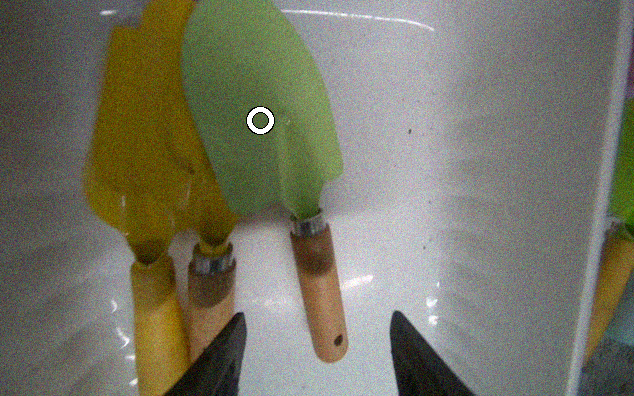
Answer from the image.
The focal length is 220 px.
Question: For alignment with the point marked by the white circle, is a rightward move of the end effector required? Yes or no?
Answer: No.

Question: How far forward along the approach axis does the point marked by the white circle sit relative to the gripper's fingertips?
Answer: ~41 mm.

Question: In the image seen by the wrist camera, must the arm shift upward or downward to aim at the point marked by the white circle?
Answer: Up.

